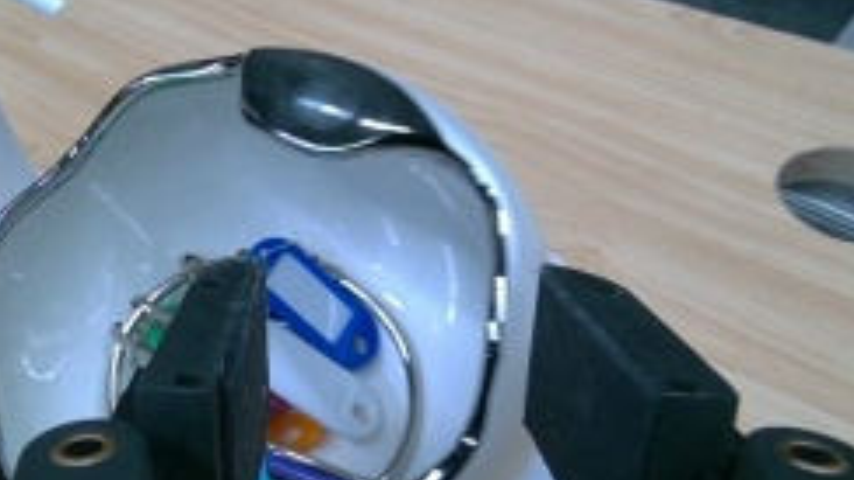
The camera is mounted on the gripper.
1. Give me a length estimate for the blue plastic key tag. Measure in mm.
45 mm
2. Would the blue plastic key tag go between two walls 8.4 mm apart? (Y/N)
N
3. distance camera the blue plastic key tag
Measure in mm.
217 mm
